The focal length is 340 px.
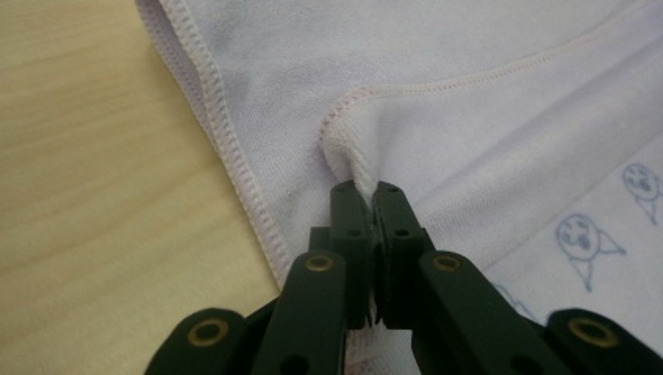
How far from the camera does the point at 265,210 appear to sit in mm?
95

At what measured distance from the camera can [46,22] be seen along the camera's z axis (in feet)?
0.422

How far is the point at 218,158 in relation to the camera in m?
0.104

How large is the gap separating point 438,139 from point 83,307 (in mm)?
134

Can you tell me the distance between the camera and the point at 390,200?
94 millimetres

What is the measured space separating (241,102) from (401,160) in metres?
0.061

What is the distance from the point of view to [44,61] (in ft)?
0.398

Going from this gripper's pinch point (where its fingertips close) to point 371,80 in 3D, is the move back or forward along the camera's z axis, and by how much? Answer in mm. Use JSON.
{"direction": "forward", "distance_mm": 32}

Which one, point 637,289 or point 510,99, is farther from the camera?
point 510,99

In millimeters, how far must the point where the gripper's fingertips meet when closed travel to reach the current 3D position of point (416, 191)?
25

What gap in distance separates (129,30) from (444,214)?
0.142 meters

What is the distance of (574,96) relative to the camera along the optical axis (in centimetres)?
18.2

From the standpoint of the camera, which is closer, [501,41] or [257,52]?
[257,52]

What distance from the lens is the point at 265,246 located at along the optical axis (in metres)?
0.094

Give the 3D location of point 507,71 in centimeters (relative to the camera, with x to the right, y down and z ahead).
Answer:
(9.2, -6.1, 17.8)

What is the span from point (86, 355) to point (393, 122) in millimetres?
121

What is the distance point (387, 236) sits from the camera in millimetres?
79

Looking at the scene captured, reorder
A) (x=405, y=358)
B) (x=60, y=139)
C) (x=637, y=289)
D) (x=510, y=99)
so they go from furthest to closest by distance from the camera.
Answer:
(x=510, y=99)
(x=637, y=289)
(x=60, y=139)
(x=405, y=358)

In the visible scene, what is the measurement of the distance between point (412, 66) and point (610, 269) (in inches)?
4.78

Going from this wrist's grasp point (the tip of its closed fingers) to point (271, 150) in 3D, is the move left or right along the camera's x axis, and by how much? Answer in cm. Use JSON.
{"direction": "left", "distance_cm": 2.9}

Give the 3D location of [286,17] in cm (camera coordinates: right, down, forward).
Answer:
(-2.0, -7.4, 14.8)

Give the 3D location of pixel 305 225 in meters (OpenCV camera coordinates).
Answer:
(-0.008, 0.011, 0.099)

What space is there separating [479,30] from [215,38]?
0.144m

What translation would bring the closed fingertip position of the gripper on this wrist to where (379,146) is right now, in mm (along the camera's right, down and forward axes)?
(7, -22, 9)

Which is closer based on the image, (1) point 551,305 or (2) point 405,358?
(2) point 405,358

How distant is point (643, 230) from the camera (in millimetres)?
157

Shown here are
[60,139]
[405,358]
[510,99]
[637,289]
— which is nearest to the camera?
[405,358]
